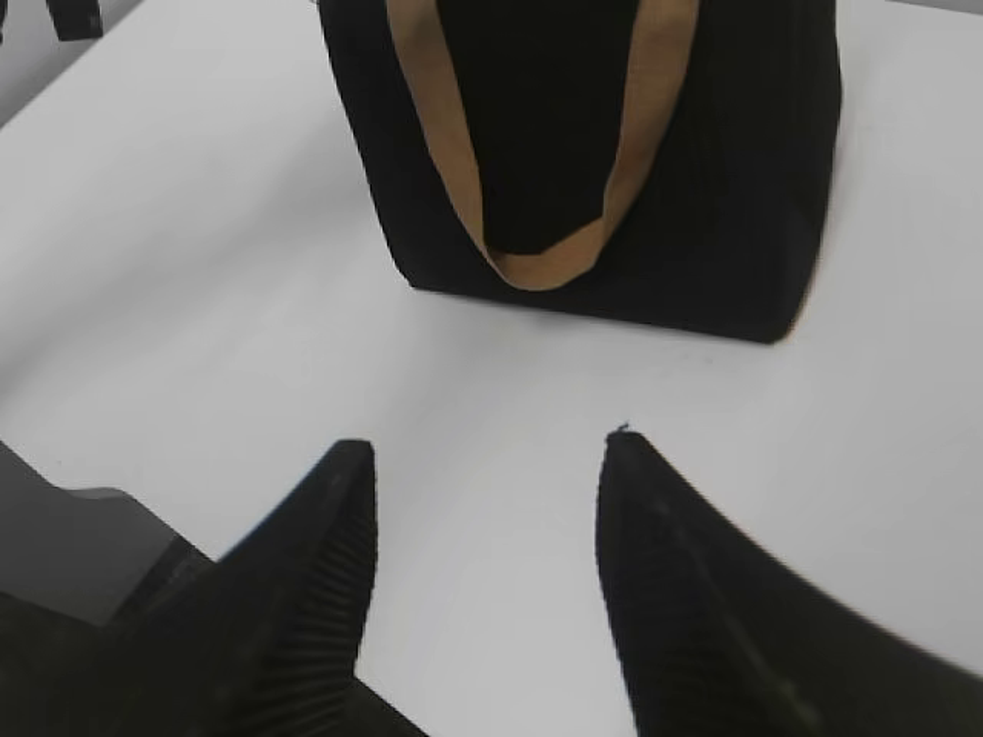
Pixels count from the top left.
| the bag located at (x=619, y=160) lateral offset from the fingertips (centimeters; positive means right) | 7 |
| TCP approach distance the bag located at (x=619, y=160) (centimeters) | 25 |
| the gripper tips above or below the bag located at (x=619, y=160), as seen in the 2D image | below |
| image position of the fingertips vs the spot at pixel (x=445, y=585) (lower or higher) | higher |
